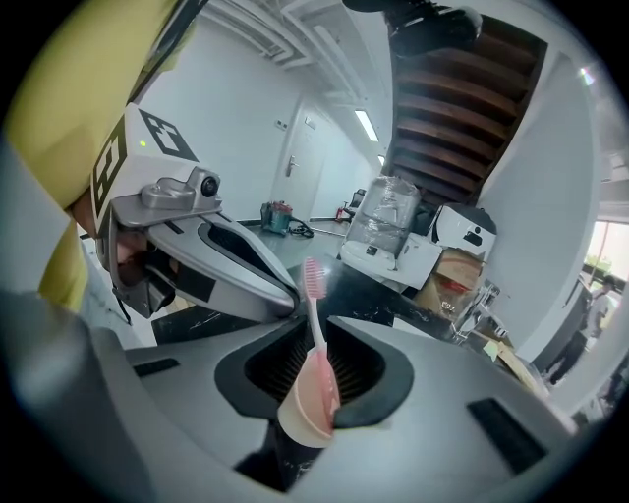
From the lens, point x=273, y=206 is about 2.05 meters away.
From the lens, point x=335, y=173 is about 3.28 meters away.
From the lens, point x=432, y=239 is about 1.14 meters away.
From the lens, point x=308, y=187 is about 2.78 meters away.
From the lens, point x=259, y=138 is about 1.61 meters away.
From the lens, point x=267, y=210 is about 2.08 meters away.
